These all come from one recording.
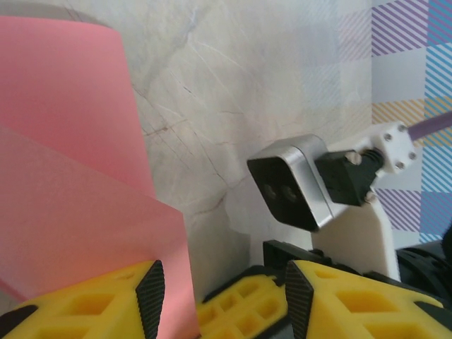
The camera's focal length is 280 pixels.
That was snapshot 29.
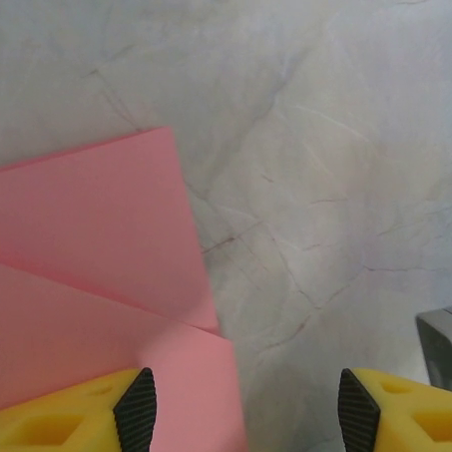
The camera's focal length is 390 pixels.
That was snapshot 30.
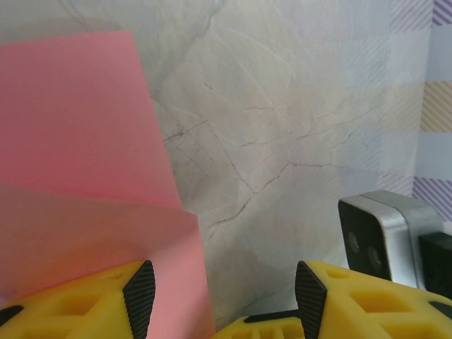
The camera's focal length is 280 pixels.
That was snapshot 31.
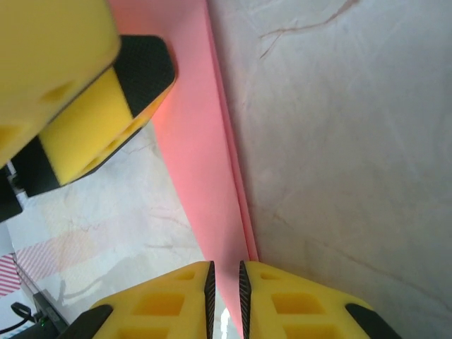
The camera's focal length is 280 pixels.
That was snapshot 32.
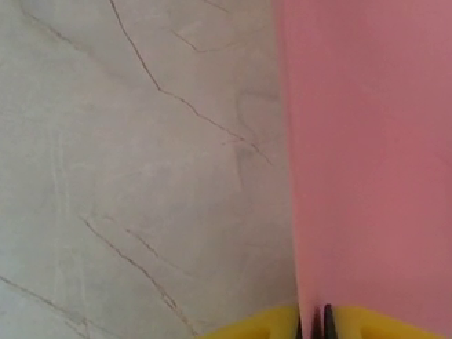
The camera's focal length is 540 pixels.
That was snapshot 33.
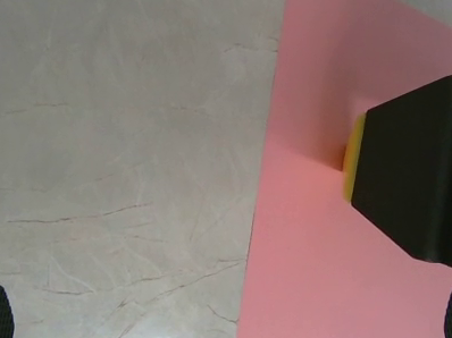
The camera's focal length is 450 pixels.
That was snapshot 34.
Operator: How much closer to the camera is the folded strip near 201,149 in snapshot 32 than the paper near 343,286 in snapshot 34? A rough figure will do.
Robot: 11 centimeters.
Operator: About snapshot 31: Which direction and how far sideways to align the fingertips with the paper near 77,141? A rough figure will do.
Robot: Left 4 centimeters.
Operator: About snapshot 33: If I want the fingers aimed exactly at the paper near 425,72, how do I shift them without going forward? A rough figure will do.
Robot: Right 3 centimeters, then up 3 centimeters.
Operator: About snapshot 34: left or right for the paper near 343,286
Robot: Right.
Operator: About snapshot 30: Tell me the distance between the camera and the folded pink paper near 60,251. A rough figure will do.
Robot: 9 centimeters.
